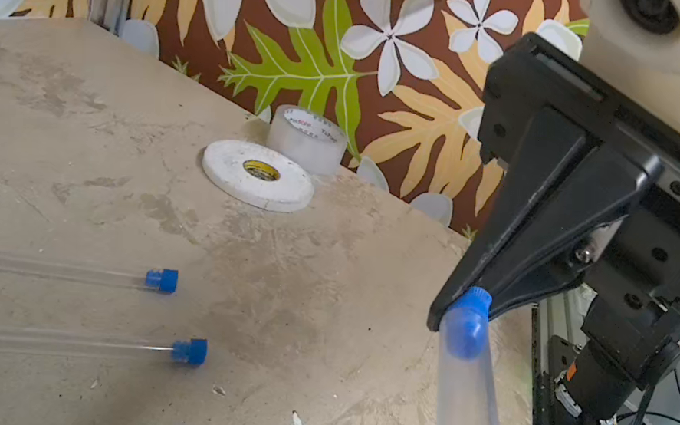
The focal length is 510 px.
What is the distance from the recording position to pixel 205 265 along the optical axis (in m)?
0.484

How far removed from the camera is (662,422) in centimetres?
52.7

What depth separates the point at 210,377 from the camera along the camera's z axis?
1.268 feet

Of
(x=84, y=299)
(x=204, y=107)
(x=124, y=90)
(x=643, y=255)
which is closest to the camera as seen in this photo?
(x=643, y=255)

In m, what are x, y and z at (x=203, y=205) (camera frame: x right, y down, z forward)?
(-0.123, -0.004, 0.556)

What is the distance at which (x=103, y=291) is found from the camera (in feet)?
1.380

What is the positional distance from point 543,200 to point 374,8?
2.076ft

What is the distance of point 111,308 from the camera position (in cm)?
41.0

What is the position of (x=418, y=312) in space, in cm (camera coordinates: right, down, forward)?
(8.5, 10.0, 53.8)

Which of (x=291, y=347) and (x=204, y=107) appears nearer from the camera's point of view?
(x=291, y=347)

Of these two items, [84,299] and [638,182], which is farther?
[84,299]

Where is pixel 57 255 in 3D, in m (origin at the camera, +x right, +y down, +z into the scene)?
(-0.194, 0.031, 0.437)

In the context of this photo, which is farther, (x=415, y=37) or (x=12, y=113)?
(x=415, y=37)

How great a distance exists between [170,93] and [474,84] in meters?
0.395

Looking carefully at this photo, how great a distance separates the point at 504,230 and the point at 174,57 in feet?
2.656

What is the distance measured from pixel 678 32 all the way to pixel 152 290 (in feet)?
1.319

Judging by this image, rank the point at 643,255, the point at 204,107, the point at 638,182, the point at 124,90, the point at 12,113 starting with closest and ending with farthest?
the point at 638,182 < the point at 643,255 < the point at 12,113 < the point at 124,90 < the point at 204,107

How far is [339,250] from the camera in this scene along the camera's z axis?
1.906ft

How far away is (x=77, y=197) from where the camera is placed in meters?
0.500

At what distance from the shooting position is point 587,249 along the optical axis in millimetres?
177

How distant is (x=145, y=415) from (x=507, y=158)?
0.268m

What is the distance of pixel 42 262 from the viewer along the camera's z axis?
41.8cm

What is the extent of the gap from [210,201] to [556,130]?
0.443m
